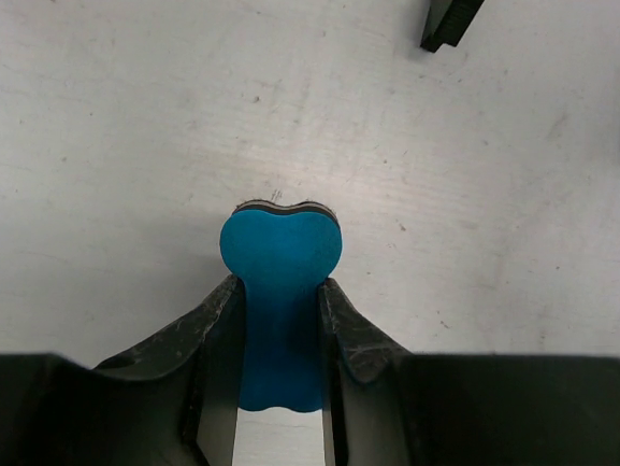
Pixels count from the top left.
Give the depth of the spot at pixel (186, 122) relative to the camera. Reply in plain English.
In this image, the depth of the spot at pixel (186, 122) is roughly 0.190m.

Guess how far the spot at pixel (520, 178) is from the lens. Reply in plain English.
The camera sees the spot at pixel (520, 178) at a depth of 0.230m.

If I'm looking through this camera, how far away is the spot at pixel (32, 286)? Reply in plain English.
The estimated depth of the spot at pixel (32, 286) from the camera is 0.178m.

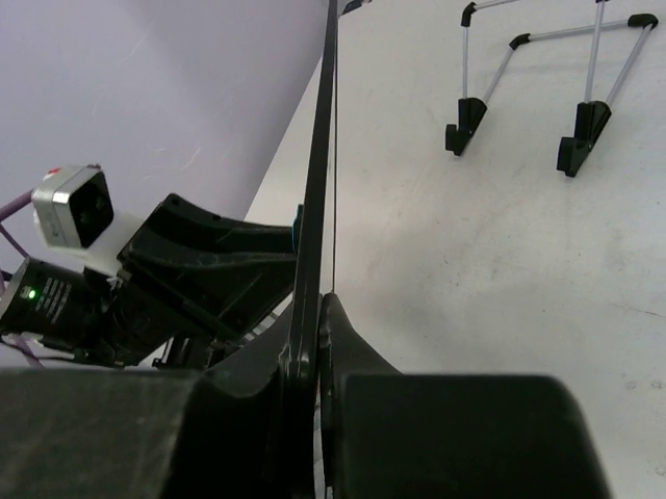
Give the depth of the spot at pixel (274, 247) relative to the camera. Reply in plain English.
In this image, the depth of the spot at pixel (274, 247) is roughly 0.298m.

Guess how far the spot at pixel (103, 142) is from the lens. Reply in plain English.
The camera sees the spot at pixel (103, 142) at a depth of 0.768m.

If I'm looking through this camera, how far away is the spot at pixel (239, 324)? Reply in plain English.
The estimated depth of the spot at pixel (239, 324) from the camera is 0.292m.

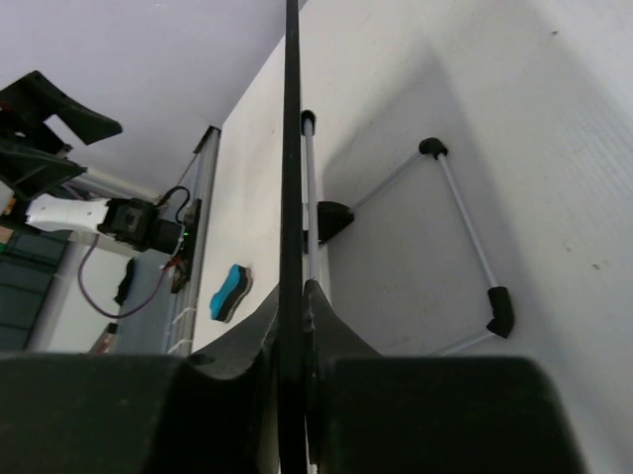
Give the depth of the spot at pixel (119, 340) relative to the camera. Reply in plain English.
In this image, the depth of the spot at pixel (119, 340) is roughly 1.018m.

Guess how far the spot at pixel (84, 325) is from the lens. Reply in plain English.
The camera sees the spot at pixel (84, 325) at a depth of 2.174m.

If I'm looking through this camera, how far away is the spot at pixel (196, 218)? Reply in plain English.
The estimated depth of the spot at pixel (196, 218) from the camera is 0.743m.

